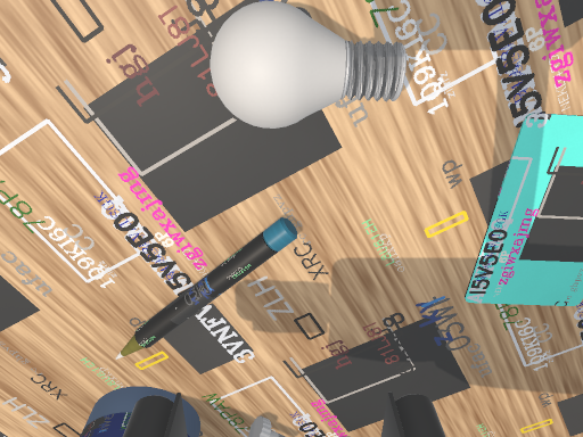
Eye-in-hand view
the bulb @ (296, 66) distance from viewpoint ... 10.5 cm
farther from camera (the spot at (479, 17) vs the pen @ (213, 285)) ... the pen @ (213, 285)
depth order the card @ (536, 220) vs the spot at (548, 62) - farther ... the card @ (536, 220)
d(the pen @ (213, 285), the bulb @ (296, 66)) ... 9.6 cm
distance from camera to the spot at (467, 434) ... 23.3 cm
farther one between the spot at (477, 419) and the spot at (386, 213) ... the spot at (477, 419)
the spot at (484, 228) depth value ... 16.8 cm
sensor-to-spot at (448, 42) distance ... 13.4 cm
